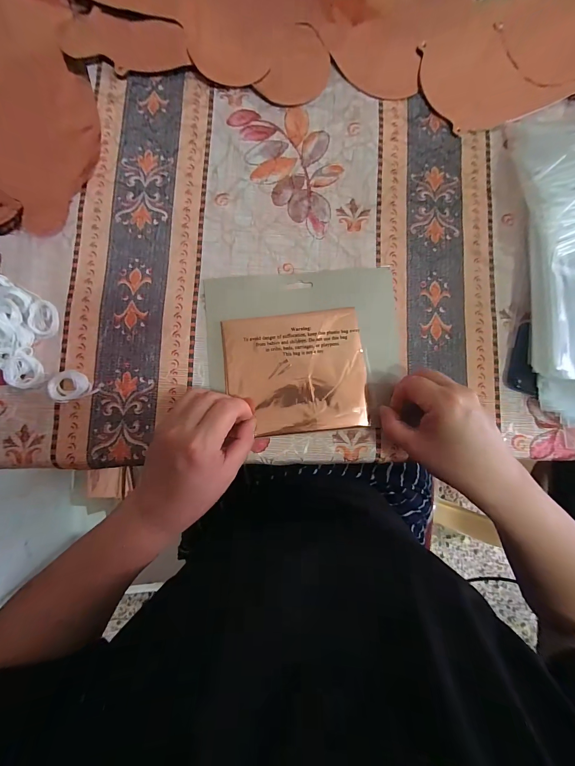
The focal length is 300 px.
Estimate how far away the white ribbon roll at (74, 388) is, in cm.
28.6
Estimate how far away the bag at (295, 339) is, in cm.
30.4
